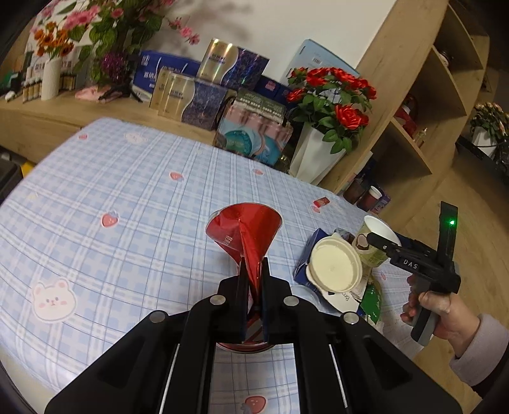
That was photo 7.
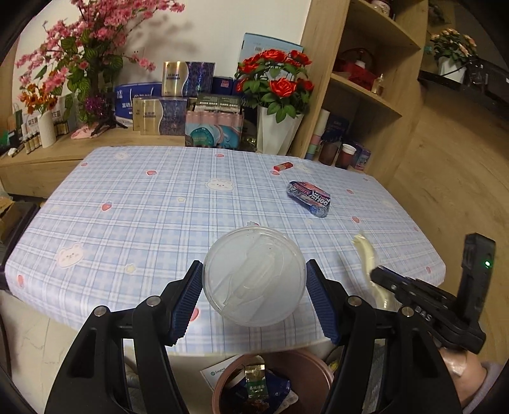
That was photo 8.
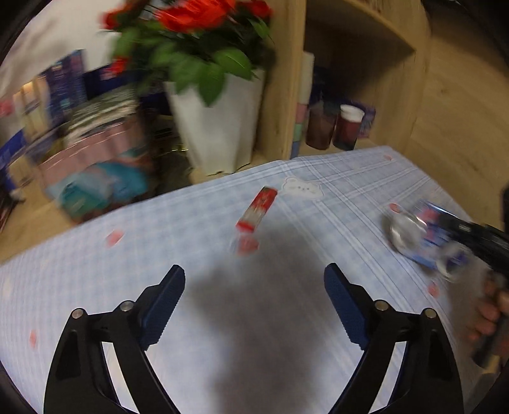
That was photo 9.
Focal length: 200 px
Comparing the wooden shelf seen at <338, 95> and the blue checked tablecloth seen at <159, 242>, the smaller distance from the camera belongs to the blue checked tablecloth.
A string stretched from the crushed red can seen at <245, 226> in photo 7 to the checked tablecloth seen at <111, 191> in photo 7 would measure twenty-seven centimetres.
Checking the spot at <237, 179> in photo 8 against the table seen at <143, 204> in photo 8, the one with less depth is the table seen at <143, 204> in photo 8.
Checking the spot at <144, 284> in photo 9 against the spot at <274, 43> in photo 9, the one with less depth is the spot at <144, 284> in photo 9.
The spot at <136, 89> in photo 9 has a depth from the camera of twenty-nine centimetres.
